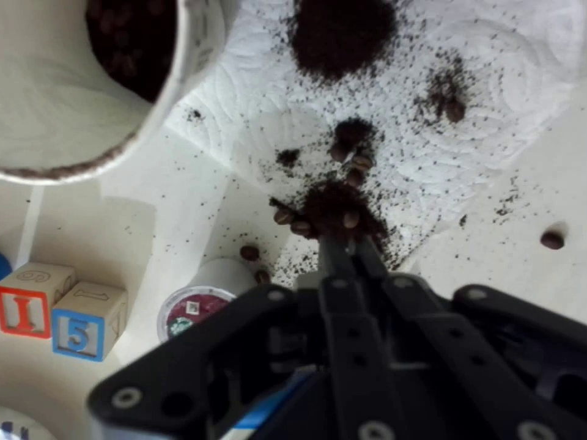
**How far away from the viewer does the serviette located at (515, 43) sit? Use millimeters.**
201 millimeters

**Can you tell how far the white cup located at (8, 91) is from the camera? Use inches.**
5.4 inches

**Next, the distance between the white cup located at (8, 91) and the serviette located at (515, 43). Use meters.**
0.200 meters

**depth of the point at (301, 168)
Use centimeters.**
22.5 centimeters

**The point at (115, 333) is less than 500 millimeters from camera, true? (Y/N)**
Y

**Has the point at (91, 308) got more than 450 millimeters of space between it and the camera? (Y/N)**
N

